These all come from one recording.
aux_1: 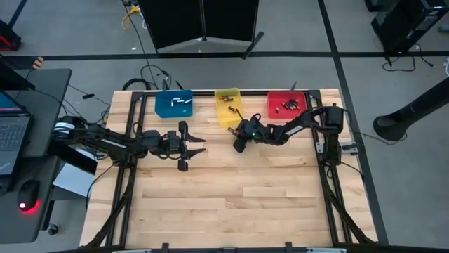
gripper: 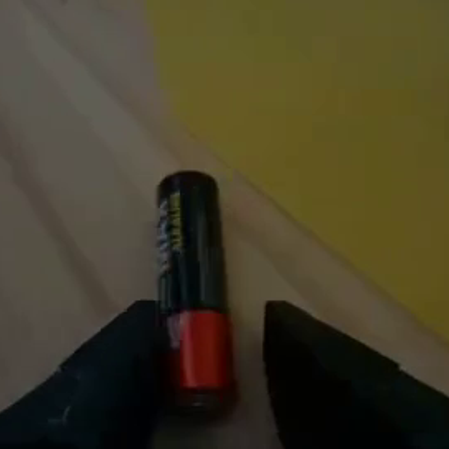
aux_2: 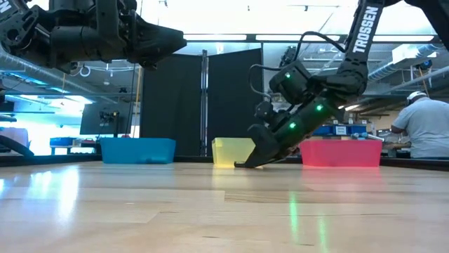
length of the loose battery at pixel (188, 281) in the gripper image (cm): 5
